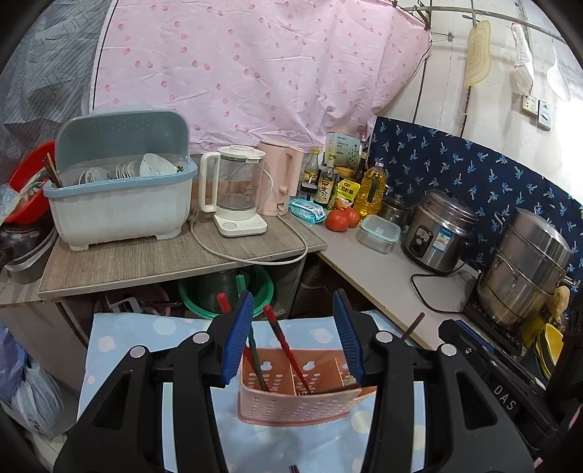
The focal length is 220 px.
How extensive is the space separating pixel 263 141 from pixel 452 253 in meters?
0.755

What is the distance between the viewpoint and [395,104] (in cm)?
102.5

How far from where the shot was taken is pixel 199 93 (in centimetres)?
56.7

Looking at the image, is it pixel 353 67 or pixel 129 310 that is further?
pixel 353 67

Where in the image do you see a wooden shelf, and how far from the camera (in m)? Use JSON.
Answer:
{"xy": [146, 258], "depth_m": 0.434}

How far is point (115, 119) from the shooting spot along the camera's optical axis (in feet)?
1.249

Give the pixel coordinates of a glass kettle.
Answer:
(235, 193)

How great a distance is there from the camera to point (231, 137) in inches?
28.38

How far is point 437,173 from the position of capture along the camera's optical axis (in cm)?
85.6

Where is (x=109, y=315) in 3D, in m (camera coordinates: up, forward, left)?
(-0.172, 0.343, 0.396)

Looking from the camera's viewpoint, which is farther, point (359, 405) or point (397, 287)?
point (397, 287)

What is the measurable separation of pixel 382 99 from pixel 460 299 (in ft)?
3.323

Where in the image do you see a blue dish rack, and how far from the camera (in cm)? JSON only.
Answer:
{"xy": [120, 189], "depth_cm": 36.1}

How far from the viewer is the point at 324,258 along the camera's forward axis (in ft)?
2.208

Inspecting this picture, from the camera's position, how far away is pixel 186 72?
49.8 cm

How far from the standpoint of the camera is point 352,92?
2.876 feet

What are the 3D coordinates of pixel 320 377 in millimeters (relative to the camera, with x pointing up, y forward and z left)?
(-208, 283, -42)

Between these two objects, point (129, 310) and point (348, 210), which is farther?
point (348, 210)

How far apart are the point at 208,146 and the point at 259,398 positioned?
0.736 m

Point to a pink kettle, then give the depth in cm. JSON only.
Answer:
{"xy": [281, 178], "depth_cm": 70.1}

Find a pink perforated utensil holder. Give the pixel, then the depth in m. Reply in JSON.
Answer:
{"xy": [296, 402], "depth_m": 0.205}

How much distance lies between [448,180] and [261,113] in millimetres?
850

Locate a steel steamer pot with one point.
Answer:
(528, 269)
